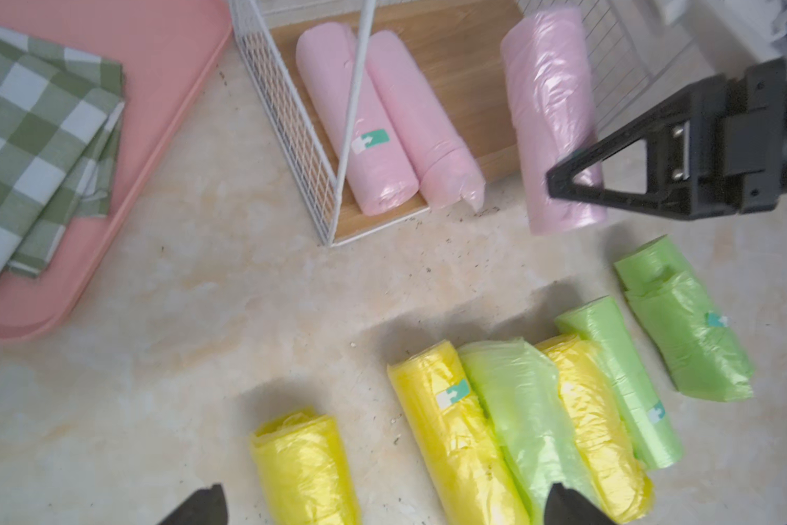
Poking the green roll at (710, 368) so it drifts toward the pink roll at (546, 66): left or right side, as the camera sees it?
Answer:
right
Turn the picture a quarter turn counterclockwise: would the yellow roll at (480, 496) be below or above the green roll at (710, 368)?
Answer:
below
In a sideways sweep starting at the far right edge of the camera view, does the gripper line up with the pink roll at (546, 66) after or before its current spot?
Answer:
before
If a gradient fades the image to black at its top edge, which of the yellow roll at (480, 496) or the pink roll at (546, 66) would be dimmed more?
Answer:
the pink roll
